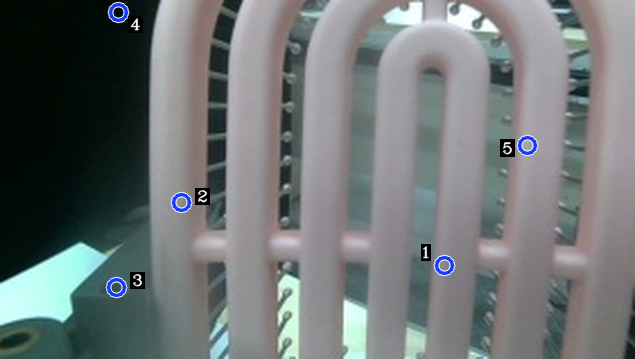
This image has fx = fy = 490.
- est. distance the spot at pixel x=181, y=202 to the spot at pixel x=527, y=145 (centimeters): 4.8
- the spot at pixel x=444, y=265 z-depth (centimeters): 6.4
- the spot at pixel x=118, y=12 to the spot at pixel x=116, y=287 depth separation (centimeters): 118.1
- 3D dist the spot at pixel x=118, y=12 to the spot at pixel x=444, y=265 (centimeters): 135.7
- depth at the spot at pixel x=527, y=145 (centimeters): 6.1
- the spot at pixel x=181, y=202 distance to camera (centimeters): 7.1
